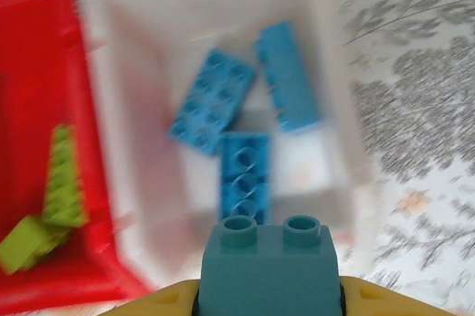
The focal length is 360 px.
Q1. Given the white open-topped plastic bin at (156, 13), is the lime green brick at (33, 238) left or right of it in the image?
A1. Left

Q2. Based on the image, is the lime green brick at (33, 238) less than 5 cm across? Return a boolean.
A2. True

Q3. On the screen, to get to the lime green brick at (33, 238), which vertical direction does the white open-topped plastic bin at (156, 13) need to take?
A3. Down

